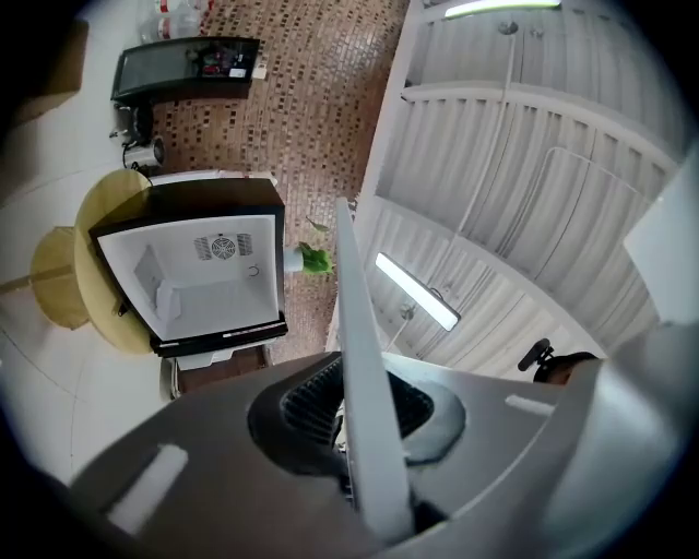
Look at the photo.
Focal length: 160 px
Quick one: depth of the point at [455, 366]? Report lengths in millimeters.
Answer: 2874 millimeters
